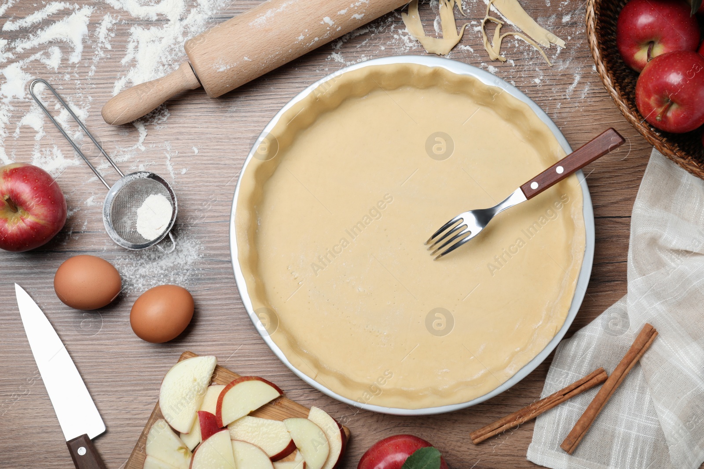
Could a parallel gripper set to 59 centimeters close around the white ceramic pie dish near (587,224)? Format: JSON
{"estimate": true}

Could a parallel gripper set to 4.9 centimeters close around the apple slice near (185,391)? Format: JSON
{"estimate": true}

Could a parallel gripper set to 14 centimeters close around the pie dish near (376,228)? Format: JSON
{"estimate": false}

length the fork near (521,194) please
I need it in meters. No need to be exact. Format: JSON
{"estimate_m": 0.18}

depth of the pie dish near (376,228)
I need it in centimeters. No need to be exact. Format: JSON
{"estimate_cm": 48}

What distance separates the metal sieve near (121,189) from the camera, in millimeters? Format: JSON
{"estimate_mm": 498}

